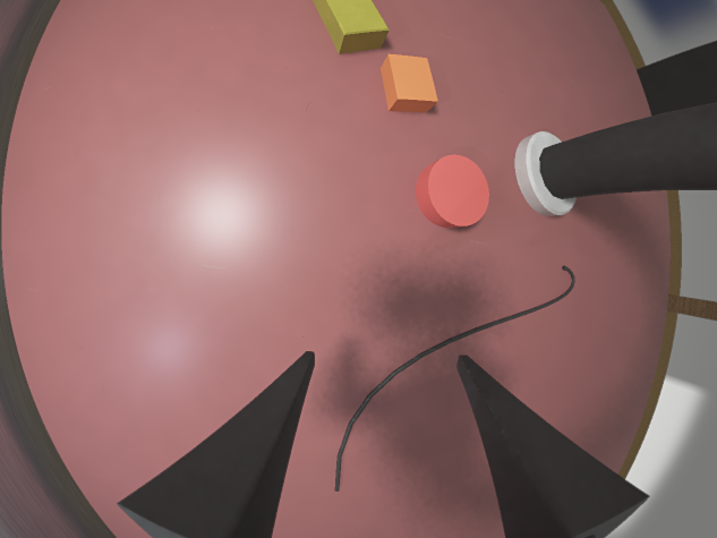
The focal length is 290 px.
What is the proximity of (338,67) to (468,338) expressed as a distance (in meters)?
0.266

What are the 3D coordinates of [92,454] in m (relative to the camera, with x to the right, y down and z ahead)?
(-0.295, 0.206, 0.170)

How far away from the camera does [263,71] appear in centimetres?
18.9

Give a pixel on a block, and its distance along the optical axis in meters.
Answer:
(408, 84), 0.192 meters

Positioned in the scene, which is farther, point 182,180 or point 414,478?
point 414,478

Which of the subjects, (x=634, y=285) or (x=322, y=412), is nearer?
(x=322, y=412)

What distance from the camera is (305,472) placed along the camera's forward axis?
222mm

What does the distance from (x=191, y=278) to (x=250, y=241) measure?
54 millimetres

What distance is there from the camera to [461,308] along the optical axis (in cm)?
24.1

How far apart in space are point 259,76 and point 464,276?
0.245 meters

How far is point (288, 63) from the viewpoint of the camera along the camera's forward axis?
0.633ft

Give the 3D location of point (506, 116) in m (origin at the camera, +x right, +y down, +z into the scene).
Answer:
(0.153, -0.158, 0.240)

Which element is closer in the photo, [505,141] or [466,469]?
[505,141]

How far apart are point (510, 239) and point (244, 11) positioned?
338 mm

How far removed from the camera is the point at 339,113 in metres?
0.206

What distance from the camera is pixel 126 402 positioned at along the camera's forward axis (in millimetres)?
181

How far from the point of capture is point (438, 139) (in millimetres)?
225

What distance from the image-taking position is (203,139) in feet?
0.606

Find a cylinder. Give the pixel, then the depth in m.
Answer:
(452, 191), 0.206 m
